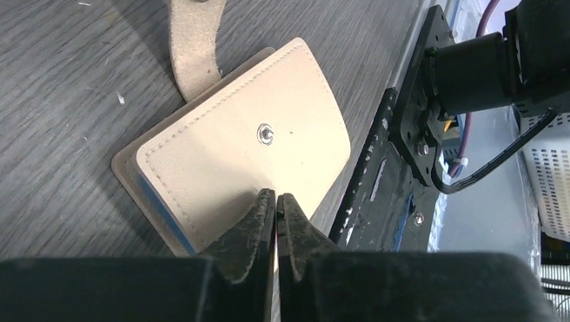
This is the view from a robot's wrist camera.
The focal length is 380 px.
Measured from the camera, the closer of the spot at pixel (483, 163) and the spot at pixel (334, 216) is the spot at pixel (334, 216).
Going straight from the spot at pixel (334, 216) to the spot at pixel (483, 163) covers 344 mm.
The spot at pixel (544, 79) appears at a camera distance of 263 mm.
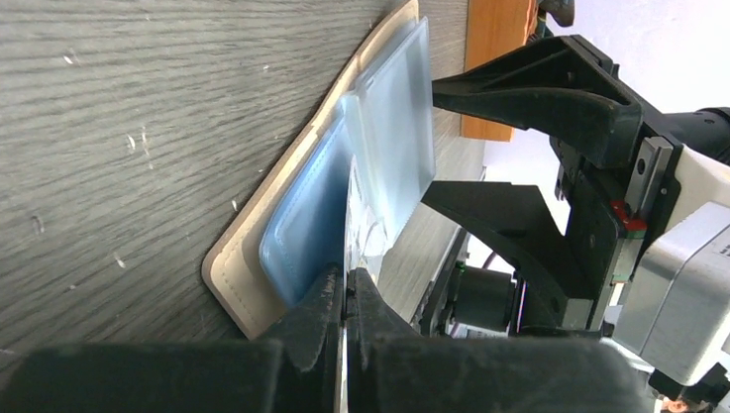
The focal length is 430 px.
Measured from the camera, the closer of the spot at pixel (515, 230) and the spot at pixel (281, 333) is the spot at pixel (281, 333).
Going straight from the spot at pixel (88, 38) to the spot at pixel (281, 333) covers 61 mm.
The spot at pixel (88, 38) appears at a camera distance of 67 mm.
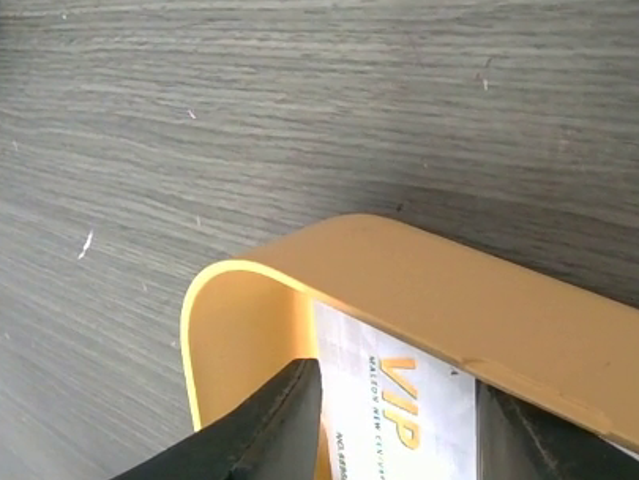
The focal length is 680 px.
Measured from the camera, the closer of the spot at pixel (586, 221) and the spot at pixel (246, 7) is the spot at pixel (586, 221).
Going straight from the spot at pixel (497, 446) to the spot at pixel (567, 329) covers 27 mm.
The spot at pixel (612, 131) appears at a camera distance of 120 mm.
